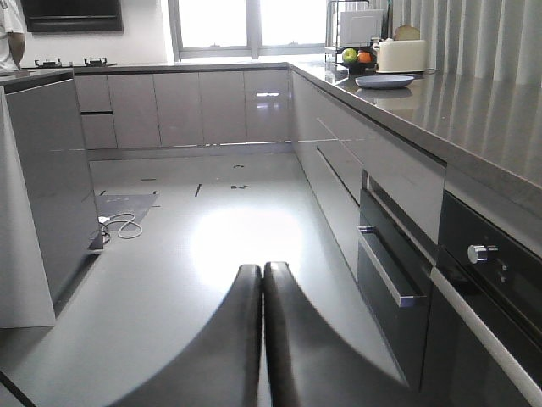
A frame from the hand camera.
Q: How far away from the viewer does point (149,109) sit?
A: around 378 cm
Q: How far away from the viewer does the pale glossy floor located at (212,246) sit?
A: around 218 cm
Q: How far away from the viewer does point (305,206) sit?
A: around 267 cm
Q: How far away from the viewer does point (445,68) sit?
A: around 204 cm
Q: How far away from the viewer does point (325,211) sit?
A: around 236 cm
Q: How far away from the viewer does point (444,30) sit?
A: around 209 cm
